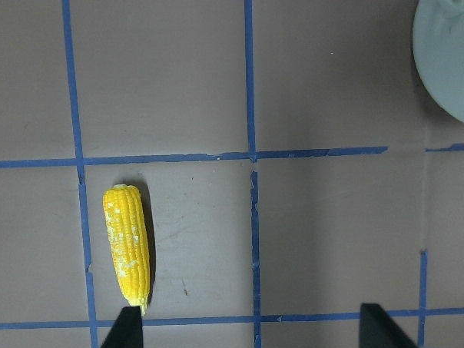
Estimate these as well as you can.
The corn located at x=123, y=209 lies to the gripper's left.
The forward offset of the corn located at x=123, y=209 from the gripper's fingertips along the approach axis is 12 in.
